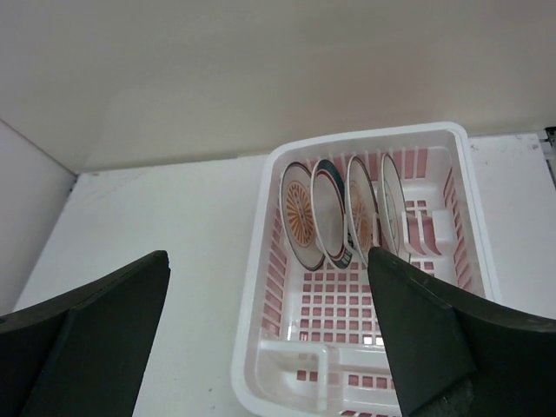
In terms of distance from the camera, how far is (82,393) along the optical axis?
0.083 meters

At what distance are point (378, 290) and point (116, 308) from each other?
92 millimetres

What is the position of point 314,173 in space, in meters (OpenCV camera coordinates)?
(0.051, -0.054, 0.494)

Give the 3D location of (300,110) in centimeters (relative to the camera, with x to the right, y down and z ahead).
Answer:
(4.0, -19.7, 67.7)

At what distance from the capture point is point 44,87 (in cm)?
70.4

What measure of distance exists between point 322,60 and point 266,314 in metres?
0.419

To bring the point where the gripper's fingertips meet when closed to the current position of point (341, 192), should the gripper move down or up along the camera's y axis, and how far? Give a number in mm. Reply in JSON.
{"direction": "up", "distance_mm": 50}

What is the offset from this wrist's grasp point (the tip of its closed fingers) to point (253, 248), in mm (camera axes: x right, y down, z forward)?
(-33, 36, 354)

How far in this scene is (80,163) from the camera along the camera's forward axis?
937mm

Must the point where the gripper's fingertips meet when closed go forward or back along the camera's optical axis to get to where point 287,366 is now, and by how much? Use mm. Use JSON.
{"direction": "forward", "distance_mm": 356}

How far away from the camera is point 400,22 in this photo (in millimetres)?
501

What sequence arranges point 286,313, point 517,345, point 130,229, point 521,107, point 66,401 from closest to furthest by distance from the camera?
point 517,345 < point 66,401 < point 286,313 < point 521,107 < point 130,229

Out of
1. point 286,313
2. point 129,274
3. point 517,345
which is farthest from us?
point 286,313

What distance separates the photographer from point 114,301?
9.9 centimetres

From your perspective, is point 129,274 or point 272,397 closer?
point 129,274

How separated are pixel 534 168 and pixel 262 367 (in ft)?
1.889

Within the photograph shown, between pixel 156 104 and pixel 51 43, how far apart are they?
0.657ft

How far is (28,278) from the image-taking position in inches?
33.87

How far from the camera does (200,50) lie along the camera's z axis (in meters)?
0.583

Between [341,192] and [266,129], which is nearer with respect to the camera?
[341,192]

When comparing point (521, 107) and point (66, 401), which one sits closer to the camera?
point (66, 401)

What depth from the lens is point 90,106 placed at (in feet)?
2.414

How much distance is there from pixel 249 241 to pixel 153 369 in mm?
289

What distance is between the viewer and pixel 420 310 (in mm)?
93

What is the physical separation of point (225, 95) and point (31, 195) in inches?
23.87

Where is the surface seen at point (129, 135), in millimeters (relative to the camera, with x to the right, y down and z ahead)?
(-356, -179, 806)

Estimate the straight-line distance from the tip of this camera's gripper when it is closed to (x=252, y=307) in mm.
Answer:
329
